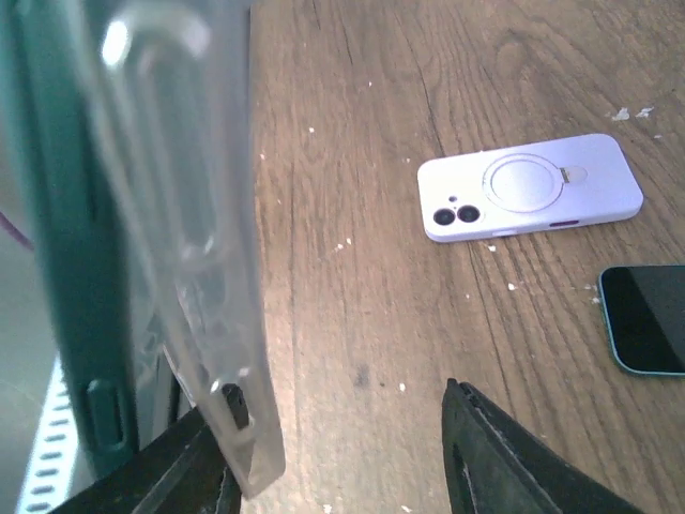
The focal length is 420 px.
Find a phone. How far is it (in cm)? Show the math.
Location: (567, 182)
Edge pixels: (421, 204), (632, 173)
Apparent size = √((632 - 421)² + (204 - 173)²) = 213 px
Physical size ≈ 15.1 cm
Depth = focal length × physical size / apparent size = 420 × 15.1 / 213 = 29.8 cm
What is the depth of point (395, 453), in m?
0.255
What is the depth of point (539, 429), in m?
0.243
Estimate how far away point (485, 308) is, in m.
0.286
